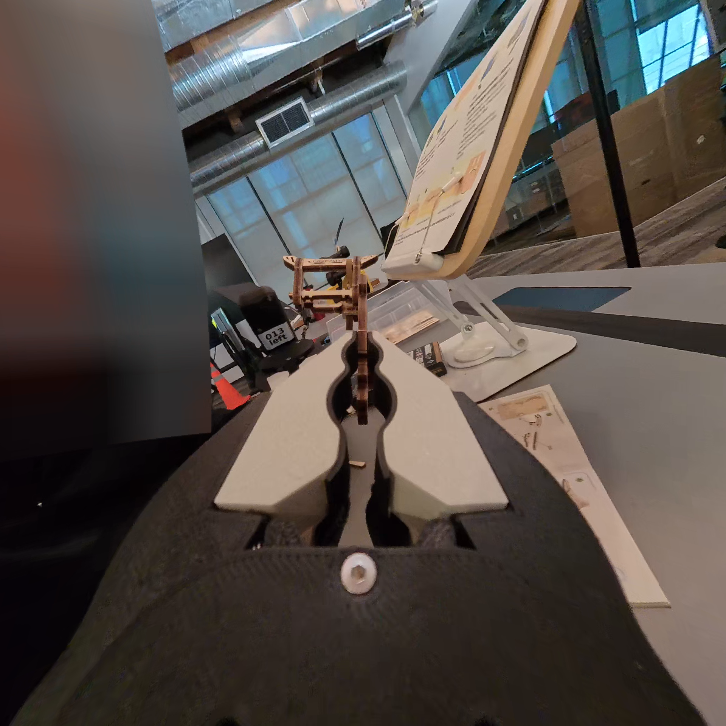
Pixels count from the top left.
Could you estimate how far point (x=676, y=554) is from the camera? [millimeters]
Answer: 157 mm
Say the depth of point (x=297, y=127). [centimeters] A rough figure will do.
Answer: 401 cm
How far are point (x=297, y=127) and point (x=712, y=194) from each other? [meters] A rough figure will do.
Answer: 4.37 m
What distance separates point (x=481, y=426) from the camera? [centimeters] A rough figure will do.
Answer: 8 cm
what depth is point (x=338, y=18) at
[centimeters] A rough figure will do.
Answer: 277 cm
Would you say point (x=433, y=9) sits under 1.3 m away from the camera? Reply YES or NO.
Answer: NO
